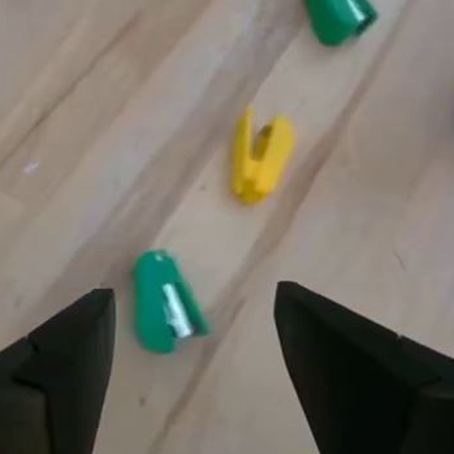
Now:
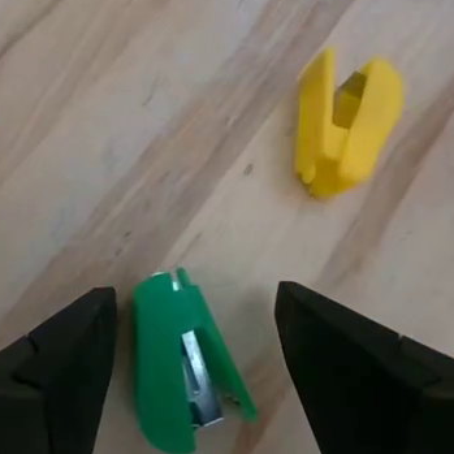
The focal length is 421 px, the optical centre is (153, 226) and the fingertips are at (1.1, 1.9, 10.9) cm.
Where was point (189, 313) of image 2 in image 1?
[170, 274]
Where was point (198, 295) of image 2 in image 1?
[175, 264]
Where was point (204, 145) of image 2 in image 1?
[175, 171]
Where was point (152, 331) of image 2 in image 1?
[146, 284]
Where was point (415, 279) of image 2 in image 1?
[312, 251]
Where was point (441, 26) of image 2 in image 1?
[326, 89]
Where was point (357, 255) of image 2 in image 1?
[274, 238]
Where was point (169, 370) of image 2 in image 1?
[155, 305]
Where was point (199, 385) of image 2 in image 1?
[175, 315]
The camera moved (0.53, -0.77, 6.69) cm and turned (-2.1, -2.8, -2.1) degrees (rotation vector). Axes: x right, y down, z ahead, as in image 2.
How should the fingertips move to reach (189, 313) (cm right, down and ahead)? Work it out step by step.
Same point in image 1: (170, 274)
Lens distortion: small
Corrected for the turn = (170, 274) rotated by (2.1, 2.8, 2.1) degrees = (189, 260)
Parallax in y = 260 - 313 = -53 px
Pixels from centre = 260 - 226 = 34 px
Depth = (focal length × move down - pixels from centre × move ahead) / parallax = (421 × (-0.77) - 34 × 6.69) / (-53) = (-324.17 - 227.46) / (-53) = -551.63 / (-53) = 10.4 cm
Right of the camera = (x - centre x) × depth / focal length = (189 - 153) × 10.4 / 421 = 0.9 cm
Down from the camera = (y - centre y) × depth / focal length = (313 - 226) × 10.4 / 421 = 2.1 cm
From the fingertips = (right, down, depth) - fingertips = (0.9, 2.1, 10.4) - (1.1, 1.9, 10.9) = (-0.2, 0.2, -0.5) cm
Is that point where the fingertips would close? yes
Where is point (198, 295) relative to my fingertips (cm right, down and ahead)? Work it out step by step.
Same point in image 1: (175, 264)
Lens distortion: small
Corrected for the turn = (175, 264) rotated by (2.1, 2.8, 2.1) degrees = (194, 250)
Parallax in y = 250 - 295 = -45 px
Pixels from centre = 250 - 226 = 24 px
Depth = (focal length × move down - pixels from centre × move ahead) / parallax = (421 × (-0.77) - 24 × 6.69) / (-45) = (-324.17 - 160.56) / (-45) = -484.73 / (-45) = 10.8 cm
Right of the camera = (x - centre x) × depth / focal length = (198 - 153) × 10.8 / 421 = 1.2 cm
Down from the camera = (y - centre y) × depth / focal length = (295 - 226) × 10.8 / 421 = 1.8 cm
From the fingertips = (right, down, depth) - fingertips = (1.2, 1.8, 10.8) - (1.1, 1.9, 10.9) = (0.1, -0.1, -0.1) cm
Is that point where the fingertips would close? yes
